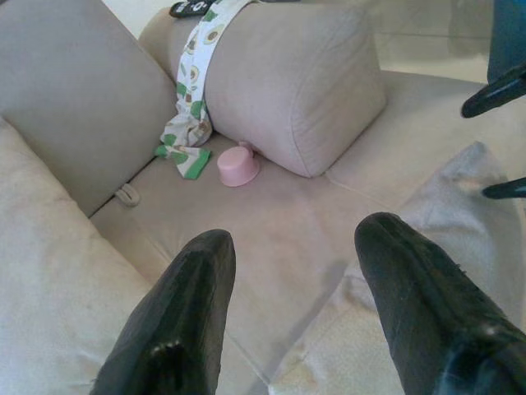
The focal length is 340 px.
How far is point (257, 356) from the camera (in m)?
0.418
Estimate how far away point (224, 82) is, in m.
0.615
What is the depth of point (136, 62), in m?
0.767
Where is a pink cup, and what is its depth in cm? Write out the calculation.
Pixel: (238, 166)
Edges: (219, 171), (255, 158)
Apparent size = sqrt((255 - 219)^2 + (171 - 158)^2) = 38 px
True size: about 6.9 cm
Distance from the camera = focal length * true size / apparent size = 340 * 6.9 / 38 = 61.7 cm
